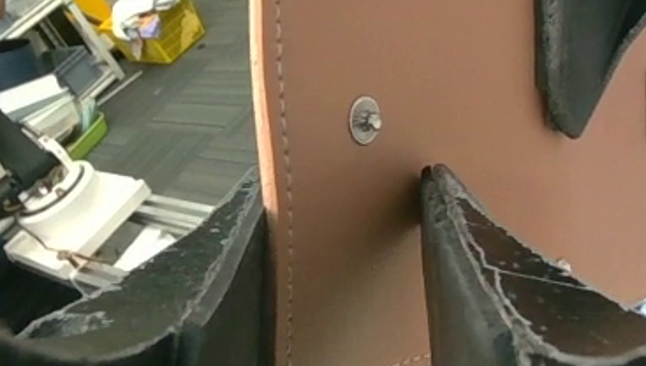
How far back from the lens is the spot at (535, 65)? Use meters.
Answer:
0.164 meters
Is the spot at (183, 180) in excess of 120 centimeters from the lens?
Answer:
Yes
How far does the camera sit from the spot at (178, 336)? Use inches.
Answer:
2.8 inches
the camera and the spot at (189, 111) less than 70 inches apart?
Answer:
No
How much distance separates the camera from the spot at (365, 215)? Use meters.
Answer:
0.136 meters
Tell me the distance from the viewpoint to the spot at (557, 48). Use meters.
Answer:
0.158 meters
